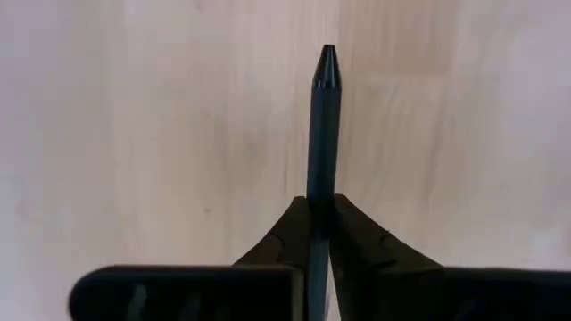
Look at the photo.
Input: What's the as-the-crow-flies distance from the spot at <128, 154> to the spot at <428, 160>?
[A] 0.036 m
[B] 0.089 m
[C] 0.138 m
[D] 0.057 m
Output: C
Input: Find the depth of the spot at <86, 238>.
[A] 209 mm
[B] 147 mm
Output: B
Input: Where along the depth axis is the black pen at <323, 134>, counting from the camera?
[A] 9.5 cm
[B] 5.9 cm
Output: A
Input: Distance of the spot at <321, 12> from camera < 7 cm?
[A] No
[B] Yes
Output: A
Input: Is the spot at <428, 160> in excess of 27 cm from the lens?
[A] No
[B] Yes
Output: A
